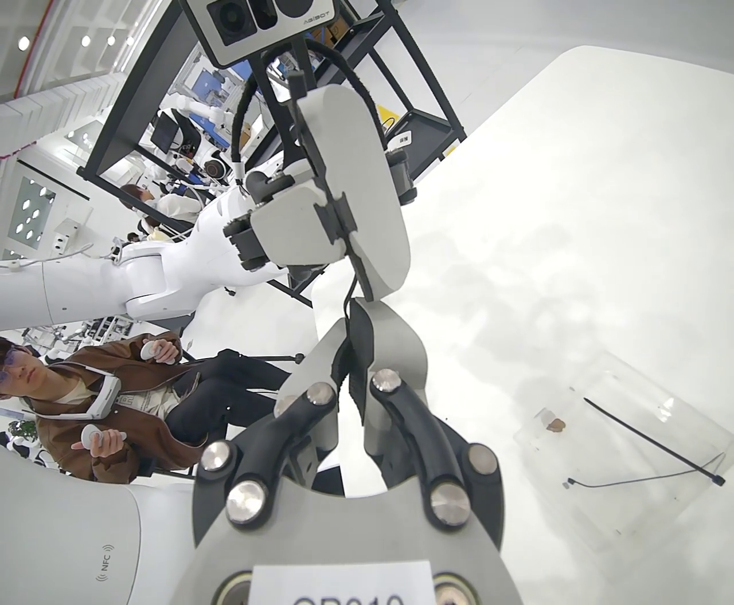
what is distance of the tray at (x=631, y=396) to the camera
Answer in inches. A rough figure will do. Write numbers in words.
Eight inches
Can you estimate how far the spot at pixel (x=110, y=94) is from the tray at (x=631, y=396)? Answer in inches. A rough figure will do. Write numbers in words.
Two hundred thirty-four inches
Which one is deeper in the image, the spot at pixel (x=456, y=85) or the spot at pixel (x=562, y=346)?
The spot at pixel (x=456, y=85)
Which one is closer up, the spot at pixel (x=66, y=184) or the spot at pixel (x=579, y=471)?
The spot at pixel (x=579, y=471)
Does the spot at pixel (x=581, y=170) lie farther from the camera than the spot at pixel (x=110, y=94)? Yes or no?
No
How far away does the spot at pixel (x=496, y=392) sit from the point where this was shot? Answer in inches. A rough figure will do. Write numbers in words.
Ten inches
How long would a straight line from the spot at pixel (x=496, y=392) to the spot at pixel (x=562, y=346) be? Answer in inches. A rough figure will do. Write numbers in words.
Three inches
